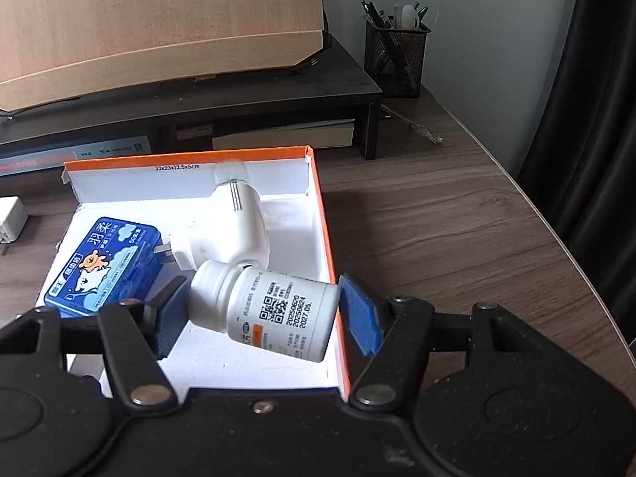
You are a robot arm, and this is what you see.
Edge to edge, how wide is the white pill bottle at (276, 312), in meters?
0.026 meters
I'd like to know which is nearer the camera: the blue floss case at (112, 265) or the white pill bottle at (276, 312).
The white pill bottle
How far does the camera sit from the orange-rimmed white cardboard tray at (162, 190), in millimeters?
345 millimeters
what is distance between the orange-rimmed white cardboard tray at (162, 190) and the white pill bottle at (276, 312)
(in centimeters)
24.8 centimeters
